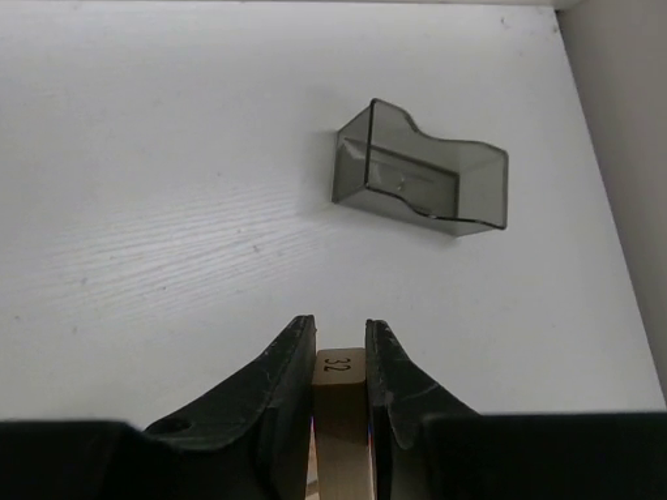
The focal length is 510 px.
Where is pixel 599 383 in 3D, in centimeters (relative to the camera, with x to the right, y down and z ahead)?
(32.9, 16.4, 60.5)

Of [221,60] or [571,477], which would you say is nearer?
[571,477]

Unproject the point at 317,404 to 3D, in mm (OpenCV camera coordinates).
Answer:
(-4, 39, 127)

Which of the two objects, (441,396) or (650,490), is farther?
(441,396)

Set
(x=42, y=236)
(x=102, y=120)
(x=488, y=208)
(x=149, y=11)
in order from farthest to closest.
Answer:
(x=488, y=208) > (x=149, y=11) > (x=102, y=120) > (x=42, y=236)

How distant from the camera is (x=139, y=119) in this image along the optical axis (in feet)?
1.283

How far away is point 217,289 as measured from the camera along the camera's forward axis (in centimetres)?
39.9

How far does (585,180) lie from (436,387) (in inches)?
25.59

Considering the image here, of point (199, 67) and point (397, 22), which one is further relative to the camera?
point (397, 22)

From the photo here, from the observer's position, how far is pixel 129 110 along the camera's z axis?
38.9cm

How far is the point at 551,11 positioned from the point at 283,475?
2.446 feet

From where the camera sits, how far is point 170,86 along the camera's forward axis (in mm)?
407

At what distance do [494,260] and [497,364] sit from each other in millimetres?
112

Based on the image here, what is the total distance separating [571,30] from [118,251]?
0.666 m

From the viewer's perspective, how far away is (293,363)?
0.105 meters

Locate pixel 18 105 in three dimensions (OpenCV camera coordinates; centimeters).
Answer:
(-21.1, -9.7, 35.4)

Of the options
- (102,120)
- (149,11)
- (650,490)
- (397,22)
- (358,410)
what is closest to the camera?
(650,490)

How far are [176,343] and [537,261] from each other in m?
0.410

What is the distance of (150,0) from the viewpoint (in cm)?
41.0

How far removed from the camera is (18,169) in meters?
0.348

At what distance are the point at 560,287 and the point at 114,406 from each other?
492 mm

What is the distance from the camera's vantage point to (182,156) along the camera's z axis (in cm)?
40.3

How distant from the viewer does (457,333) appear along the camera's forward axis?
19.99 inches
